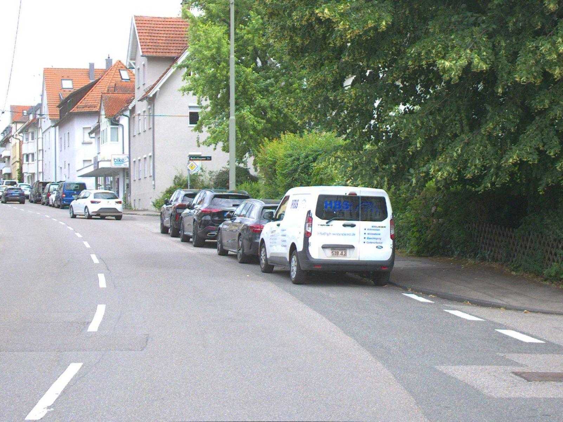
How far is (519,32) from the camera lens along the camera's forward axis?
20.7 metres

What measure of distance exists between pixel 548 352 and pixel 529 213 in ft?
40.5

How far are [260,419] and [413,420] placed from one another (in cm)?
109

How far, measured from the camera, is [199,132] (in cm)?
7396

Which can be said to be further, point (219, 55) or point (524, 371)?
point (219, 55)

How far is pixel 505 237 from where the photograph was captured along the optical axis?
79.3 ft

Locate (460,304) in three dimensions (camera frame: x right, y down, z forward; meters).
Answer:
(2.96, 1.53, 20.02)

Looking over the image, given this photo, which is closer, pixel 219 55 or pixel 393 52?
pixel 393 52

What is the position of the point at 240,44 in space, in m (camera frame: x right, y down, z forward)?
(-1.89, -7.62, 55.33)

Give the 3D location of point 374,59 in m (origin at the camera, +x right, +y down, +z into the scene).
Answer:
(1.70, -2.74, 22.02)

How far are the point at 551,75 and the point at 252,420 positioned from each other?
41.4 feet

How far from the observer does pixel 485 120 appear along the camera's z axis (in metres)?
24.4

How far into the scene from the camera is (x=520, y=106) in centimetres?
2087

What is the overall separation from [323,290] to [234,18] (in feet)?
135

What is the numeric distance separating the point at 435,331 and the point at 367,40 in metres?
8.18

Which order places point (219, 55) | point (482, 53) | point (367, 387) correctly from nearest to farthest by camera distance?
point (367, 387) → point (482, 53) → point (219, 55)

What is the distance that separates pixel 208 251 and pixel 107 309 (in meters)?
15.1

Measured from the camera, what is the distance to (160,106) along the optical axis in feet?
245

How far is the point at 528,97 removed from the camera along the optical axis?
21.1m

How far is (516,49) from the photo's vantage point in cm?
2052

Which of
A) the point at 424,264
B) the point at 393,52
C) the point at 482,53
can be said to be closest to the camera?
the point at 482,53

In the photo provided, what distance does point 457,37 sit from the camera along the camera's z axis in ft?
67.8

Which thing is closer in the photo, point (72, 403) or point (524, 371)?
point (72, 403)
